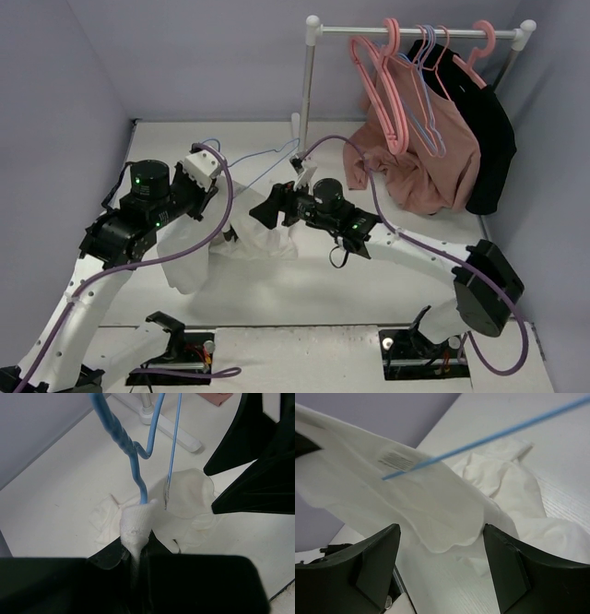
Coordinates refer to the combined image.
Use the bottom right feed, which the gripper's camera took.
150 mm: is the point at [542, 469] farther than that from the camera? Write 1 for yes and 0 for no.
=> 1
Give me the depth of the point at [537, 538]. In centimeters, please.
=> Its depth is about 30.1 cm.
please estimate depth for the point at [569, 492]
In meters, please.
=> I'd estimate 0.301 m.
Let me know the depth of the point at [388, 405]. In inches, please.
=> It's roughly 20.7 in from the lens.
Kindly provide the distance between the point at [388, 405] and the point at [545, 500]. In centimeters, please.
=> I get 48.7 cm.
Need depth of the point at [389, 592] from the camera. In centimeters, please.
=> That's 42.8 cm.
